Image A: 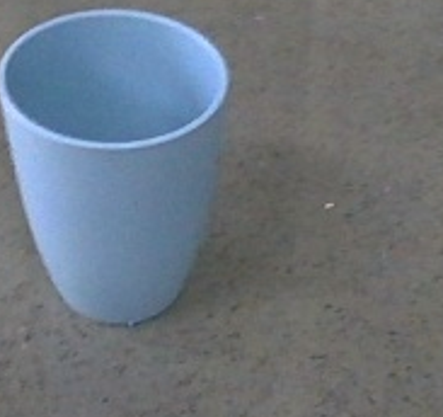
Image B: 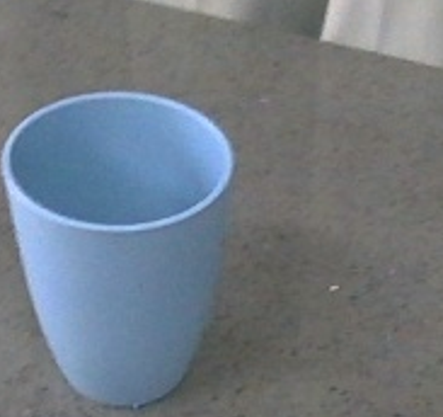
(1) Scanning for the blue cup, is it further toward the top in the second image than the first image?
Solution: no
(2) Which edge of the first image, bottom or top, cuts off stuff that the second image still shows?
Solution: top
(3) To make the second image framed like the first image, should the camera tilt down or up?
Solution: down
